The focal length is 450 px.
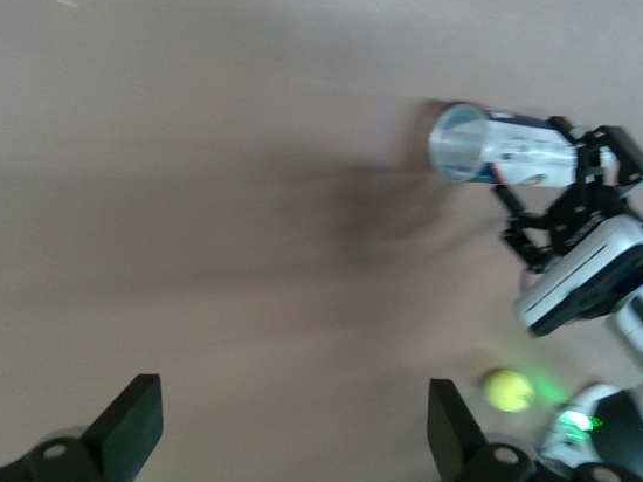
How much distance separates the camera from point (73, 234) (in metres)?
0.36

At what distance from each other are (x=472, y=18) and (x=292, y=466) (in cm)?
60.9

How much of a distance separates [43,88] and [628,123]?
683 millimetres

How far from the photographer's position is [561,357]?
0.86 metres

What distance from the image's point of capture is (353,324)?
56.1 centimetres

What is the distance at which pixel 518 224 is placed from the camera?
44.2 centimetres

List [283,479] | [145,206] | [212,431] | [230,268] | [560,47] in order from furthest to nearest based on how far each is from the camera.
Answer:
[283,479] > [212,431] > [560,47] > [230,268] > [145,206]

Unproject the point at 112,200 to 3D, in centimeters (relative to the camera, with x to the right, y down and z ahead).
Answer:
(-16.8, -3.3, 36.4)

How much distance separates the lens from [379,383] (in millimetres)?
643

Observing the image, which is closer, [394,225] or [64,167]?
[64,167]

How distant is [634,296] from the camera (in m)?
0.34

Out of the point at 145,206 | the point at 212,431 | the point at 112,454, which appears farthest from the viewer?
the point at 212,431

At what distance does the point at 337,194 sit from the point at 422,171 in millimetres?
104

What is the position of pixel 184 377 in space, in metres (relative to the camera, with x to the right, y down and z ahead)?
(-0.147, 0.145, 0.486)

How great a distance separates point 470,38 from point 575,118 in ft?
0.71

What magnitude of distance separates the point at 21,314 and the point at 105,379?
0.355 ft

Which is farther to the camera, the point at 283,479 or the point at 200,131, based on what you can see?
the point at 283,479

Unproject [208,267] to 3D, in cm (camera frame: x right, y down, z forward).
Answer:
(-10.7, 2.5, 43.3)

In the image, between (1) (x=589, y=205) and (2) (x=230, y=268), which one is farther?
(2) (x=230, y=268)

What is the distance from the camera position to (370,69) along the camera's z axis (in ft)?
1.33

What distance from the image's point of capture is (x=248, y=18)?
0.34m

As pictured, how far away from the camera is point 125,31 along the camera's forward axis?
0.31 metres

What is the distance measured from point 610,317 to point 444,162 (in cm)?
20.5
